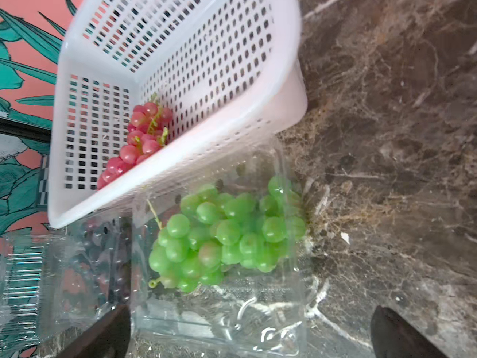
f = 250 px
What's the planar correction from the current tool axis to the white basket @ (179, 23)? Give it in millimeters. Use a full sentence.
Aligning the claw with the white basket @ (179, 23) in the gripper frame takes 92 millimeters left and 115 millimeters up.

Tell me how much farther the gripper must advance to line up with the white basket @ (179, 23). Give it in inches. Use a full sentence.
In the pointing direction, the distance still to close between the jaws and the white basket @ (179, 23) is 12.2 inches.

